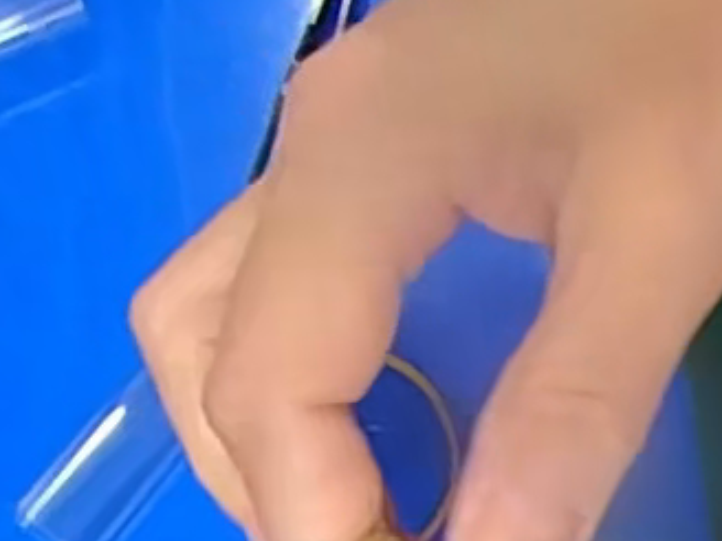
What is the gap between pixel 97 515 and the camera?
27.3 cm

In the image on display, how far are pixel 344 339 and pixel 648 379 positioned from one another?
40 millimetres

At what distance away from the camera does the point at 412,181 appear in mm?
171

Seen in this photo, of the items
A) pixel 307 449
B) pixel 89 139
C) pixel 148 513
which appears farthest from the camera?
pixel 89 139

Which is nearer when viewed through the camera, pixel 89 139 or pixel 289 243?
pixel 289 243

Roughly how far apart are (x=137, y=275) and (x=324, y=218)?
0.449 ft

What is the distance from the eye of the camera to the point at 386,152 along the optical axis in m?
0.17

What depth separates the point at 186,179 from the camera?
305mm

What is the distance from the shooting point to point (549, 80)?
6.79 inches

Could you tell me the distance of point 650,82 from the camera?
175mm

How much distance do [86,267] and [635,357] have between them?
161 mm

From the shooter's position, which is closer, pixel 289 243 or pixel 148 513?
pixel 289 243

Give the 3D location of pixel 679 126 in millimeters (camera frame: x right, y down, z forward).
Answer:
(43, -20, 176)

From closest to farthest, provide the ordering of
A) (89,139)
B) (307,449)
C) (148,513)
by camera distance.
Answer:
(307,449) < (148,513) < (89,139)

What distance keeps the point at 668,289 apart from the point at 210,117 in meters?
0.16

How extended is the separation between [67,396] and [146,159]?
57 millimetres

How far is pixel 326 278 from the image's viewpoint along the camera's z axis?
0.557 feet

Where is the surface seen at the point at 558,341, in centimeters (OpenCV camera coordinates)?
(2.6, 0.9, 17.1)

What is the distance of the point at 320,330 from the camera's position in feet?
0.55

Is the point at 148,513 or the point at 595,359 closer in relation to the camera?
the point at 595,359

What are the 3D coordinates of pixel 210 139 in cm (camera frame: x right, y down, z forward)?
(-3.4, -3.0, 30.7)

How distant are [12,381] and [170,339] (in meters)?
0.09

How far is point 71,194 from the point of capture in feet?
0.99
